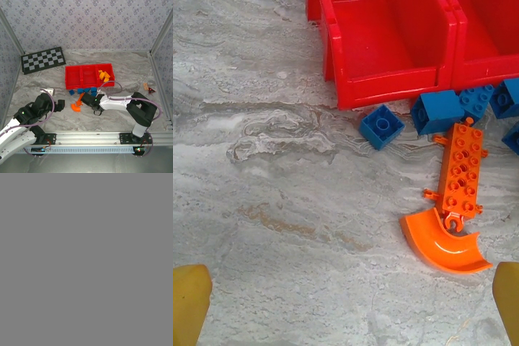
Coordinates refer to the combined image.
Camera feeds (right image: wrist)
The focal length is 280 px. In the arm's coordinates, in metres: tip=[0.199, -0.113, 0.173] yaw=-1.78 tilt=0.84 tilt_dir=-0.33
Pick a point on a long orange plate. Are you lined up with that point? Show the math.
Long orange plate: pixel (460, 169)
Where the gripper would land if it went straight down: (325, 285)
Gap right in the image ~ 0.125 m
Gap up in the image ~ 0.104 m
Image right, in the arm's axes = (cos(yaw), sin(yaw)) = (cos(-1.78), sin(-1.78)) = (-0.208, -0.978)
Image up, in the arm's axes = (-sin(yaw), cos(yaw)) = (0.978, -0.208)
Move = gap right * image right + gap up * image up = 0.125 * (-0.208, -0.978) + 0.104 * (0.978, -0.208) = (0.076, -0.144) m
Goal = tip + move = (0.199, -0.113) + (0.076, -0.144) = (0.275, -0.257) m
Length of the move = sqrt(0.076**2 + (-0.144)**2) = 0.163 m
Lined up (within 0.02 m)? 0.163 >= 0.02, so no
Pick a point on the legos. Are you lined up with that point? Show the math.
Legos: pixel (381, 128)
Where the gripper would land if it went straight down: (325, 285)
Gap right in the image ~ 0.052 m
Gap up in the image ~ 0.150 m
Image right, in the arm's axes = (cos(yaw), sin(yaw)) = (cos(-1.78), sin(-1.78)) = (-0.208, -0.978)
Image up, in the arm's axes = (-sin(yaw), cos(yaw)) = (0.978, -0.208)
Move = gap right * image right + gap up * image up = 0.052 * (-0.208, -0.978) + 0.150 * (0.978, -0.208) = (0.136, -0.082) m
Goal = tip + move = (0.199, -0.113) + (0.136, -0.082) = (0.335, -0.195) m
Length of the move = sqrt(0.136**2 + (-0.082)**2) = 0.159 m
Lined up (within 0.02 m)? 0.159 >= 0.02, so no
